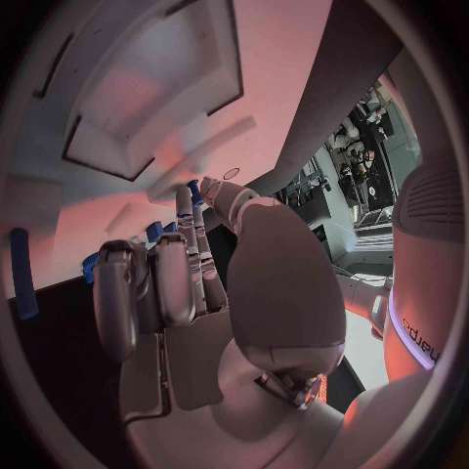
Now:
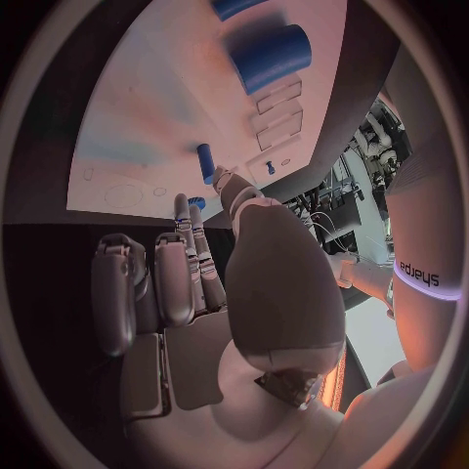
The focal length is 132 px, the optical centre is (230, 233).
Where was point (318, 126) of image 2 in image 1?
[294, 100]
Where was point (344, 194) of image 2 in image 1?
[312, 189]
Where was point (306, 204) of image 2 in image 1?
hidden
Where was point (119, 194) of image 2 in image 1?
out of view
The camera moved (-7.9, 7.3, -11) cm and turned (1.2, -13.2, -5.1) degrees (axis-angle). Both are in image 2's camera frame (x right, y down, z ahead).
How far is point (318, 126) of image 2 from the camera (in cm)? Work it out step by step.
In image 1: (294, 100)
Lens distortion: too large to triangulate
Estimated depth ≈ 18.2 cm
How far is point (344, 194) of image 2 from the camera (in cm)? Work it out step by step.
In image 1: (312, 189)
Lens distortion: too large to triangulate
Estimated depth ≈ 113.6 cm
